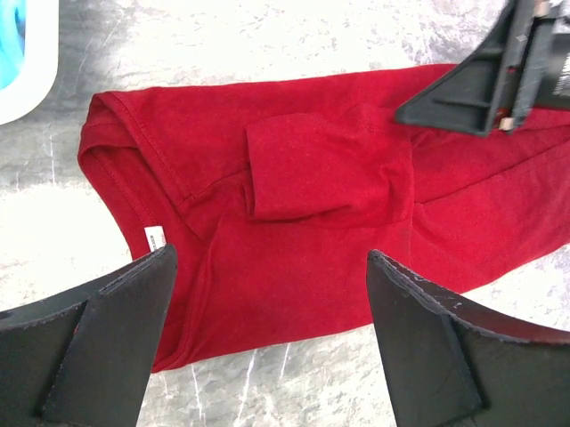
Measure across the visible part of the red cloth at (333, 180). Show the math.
Real span ≈ 24.4 cm
Opposite edges: (311, 78), (365, 324)
Apparent span = √((365 − 311)² + (324 − 78)²) = 252 px
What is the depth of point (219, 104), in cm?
30.0
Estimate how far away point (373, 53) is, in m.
0.38
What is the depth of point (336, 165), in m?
0.32
